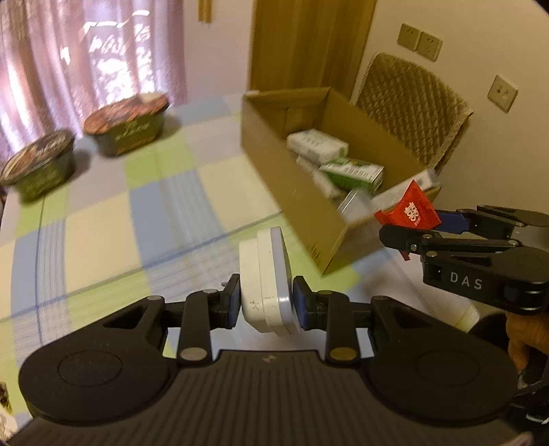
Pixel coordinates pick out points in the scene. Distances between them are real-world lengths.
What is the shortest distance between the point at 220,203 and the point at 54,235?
1.096 ft

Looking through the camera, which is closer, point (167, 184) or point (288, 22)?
point (167, 184)

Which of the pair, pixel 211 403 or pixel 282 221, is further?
pixel 282 221

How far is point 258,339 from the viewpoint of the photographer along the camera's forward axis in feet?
1.003

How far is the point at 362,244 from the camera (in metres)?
0.340

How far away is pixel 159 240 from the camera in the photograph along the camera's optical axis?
15.07 inches

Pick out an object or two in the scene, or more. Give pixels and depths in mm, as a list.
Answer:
- open cardboard box [292,185]: 373 mm
- quilted chair [415,103]: 683 mm

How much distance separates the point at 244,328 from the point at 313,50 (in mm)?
836

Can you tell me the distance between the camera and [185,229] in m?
0.401

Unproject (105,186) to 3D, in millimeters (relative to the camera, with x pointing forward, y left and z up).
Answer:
(438, 332, 66)

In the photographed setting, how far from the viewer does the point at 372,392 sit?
45 mm

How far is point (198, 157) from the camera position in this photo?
513mm

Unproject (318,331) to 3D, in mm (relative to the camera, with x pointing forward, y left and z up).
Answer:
(318, -67, -152)

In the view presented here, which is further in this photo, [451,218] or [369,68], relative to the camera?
[369,68]

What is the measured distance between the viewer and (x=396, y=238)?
17.5 centimetres

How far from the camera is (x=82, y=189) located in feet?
1.397

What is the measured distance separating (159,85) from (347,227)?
4.831ft

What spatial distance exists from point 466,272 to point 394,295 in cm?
28.1
